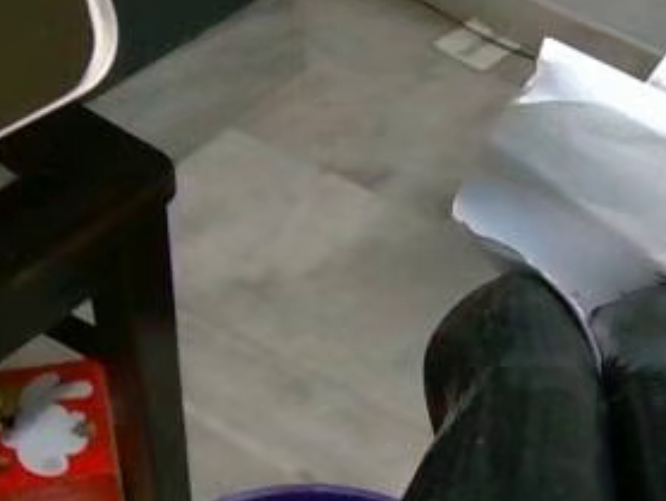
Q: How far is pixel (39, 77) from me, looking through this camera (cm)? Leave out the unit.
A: 46.4
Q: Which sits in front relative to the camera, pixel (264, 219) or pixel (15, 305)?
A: pixel (15, 305)
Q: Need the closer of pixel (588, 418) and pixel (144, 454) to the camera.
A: pixel (588, 418)
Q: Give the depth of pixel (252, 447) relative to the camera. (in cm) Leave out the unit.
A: 95.5
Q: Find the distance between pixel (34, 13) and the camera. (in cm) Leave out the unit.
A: 45.1
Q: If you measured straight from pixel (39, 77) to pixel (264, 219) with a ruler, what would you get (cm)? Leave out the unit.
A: 71.0
